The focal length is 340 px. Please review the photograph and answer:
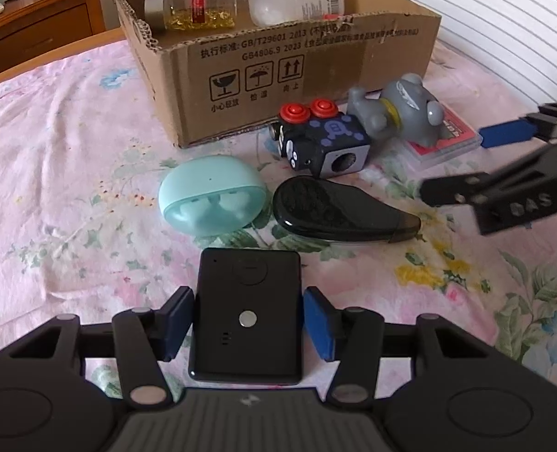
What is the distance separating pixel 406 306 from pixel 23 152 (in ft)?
0.94

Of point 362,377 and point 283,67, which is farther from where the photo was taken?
point 283,67

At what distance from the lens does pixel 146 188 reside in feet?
0.65

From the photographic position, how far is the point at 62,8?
0.71m

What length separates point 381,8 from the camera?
0.956 feet

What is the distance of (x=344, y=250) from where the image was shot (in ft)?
0.61

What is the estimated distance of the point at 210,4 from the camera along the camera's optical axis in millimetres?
277

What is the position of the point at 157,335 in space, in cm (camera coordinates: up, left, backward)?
(-3.2, 3.4, -9.1)

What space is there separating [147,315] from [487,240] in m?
0.20

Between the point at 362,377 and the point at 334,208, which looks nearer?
the point at 362,377

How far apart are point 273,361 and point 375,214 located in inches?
3.83

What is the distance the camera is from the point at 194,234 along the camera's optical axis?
17.5cm

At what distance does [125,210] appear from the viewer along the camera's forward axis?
187 millimetres

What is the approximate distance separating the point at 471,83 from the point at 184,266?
13.60 inches

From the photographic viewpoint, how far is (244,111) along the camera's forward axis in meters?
0.22

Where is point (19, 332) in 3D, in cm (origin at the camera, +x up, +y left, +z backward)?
(-5.9, 13.5, -13.7)

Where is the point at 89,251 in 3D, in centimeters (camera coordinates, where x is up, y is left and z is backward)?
(-1.5, 10.5, -17.0)

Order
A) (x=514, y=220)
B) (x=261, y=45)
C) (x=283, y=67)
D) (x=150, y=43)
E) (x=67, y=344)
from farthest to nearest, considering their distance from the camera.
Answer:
(x=283, y=67) > (x=261, y=45) > (x=150, y=43) > (x=514, y=220) > (x=67, y=344)

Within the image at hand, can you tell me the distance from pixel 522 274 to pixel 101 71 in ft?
1.29

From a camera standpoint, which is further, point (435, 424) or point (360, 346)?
point (360, 346)

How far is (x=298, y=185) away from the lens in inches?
7.60

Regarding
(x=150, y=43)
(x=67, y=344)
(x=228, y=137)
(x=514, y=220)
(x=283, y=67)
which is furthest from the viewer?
(x=228, y=137)

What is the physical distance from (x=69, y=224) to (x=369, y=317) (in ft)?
0.57
